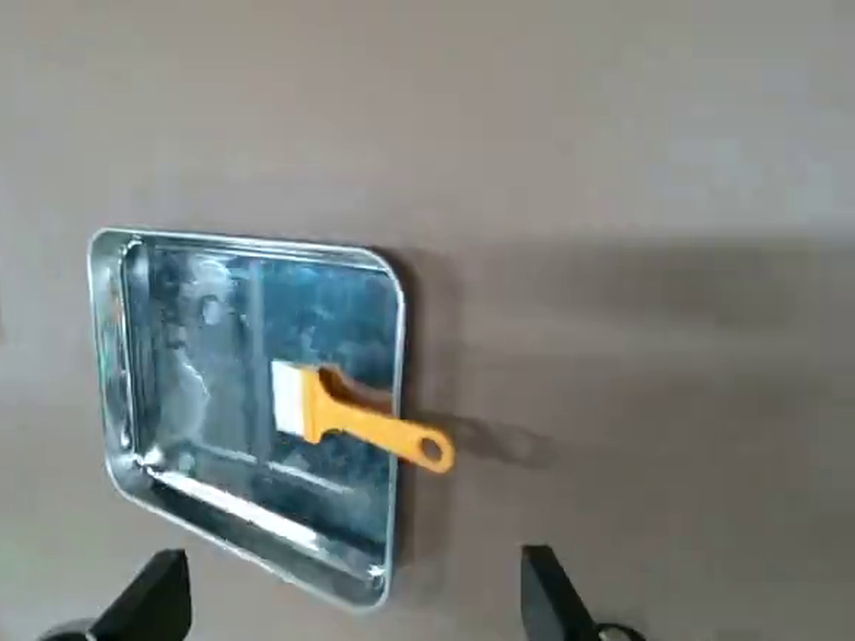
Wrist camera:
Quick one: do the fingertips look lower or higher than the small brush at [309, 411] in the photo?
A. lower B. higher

A

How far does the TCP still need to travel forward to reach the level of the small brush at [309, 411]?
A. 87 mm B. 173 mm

B

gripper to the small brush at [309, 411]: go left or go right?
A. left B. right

A

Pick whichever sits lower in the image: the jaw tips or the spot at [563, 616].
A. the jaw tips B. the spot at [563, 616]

B

